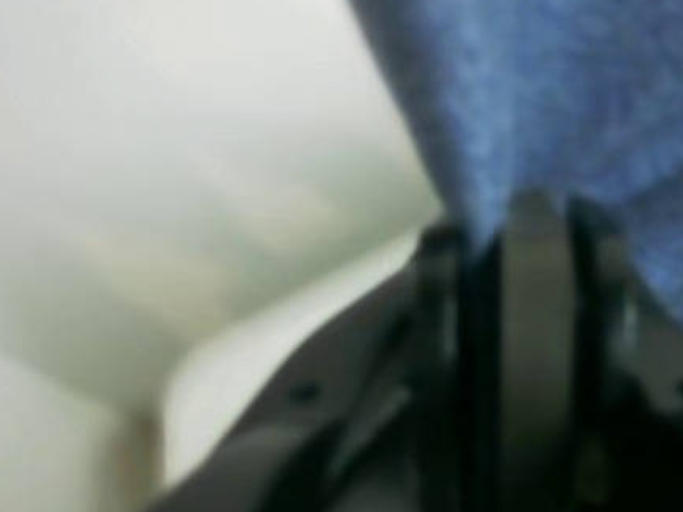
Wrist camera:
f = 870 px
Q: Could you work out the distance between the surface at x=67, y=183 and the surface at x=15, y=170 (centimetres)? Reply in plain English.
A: Between the surface at x=67, y=183 and the surface at x=15, y=170, the distance is 3.3 centimetres.
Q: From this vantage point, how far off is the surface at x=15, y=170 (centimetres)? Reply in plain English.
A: In this image, the depth of the surface at x=15, y=170 is roughly 64.6 centimetres.
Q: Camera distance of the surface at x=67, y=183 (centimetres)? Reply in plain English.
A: In camera coordinates, the surface at x=67, y=183 has a depth of 65.7 centimetres.
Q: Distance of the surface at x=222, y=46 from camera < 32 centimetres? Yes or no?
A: no
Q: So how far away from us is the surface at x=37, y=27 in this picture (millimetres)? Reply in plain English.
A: The range from the camera to the surface at x=37, y=27 is 587 millimetres.
